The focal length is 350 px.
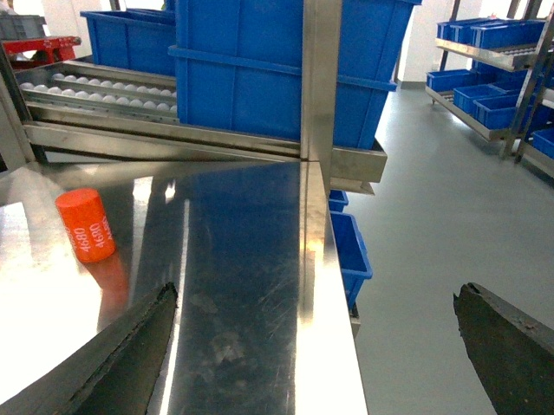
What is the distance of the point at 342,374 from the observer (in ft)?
0.982

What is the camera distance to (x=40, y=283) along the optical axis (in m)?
0.408

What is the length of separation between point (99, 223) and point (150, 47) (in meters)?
0.928

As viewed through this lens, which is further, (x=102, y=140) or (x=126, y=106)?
(x=126, y=106)

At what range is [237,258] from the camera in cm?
44.7

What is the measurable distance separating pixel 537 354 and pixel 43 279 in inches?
18.97

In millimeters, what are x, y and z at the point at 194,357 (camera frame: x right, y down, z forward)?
(-76, 139, 318)

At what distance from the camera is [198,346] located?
329 millimetres

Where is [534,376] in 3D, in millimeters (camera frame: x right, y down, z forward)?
(52, 34, 69)

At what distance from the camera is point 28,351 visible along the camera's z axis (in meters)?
0.328

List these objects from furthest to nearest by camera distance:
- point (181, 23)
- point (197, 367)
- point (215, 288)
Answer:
point (181, 23)
point (215, 288)
point (197, 367)

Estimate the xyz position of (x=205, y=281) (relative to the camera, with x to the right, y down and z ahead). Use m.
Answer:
(-0.084, 0.088, 0.411)

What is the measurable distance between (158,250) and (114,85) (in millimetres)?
827

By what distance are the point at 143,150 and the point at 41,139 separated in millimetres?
212

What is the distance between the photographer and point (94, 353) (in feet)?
0.239

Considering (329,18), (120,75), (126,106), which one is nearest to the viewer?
(329,18)

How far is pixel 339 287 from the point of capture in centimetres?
39.8

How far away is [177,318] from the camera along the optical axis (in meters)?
0.361

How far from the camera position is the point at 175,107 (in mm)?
968

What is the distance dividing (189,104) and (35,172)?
0.339 metres

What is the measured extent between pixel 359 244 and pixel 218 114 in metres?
0.626

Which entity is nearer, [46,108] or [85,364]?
[85,364]

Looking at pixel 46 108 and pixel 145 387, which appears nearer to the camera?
pixel 145 387
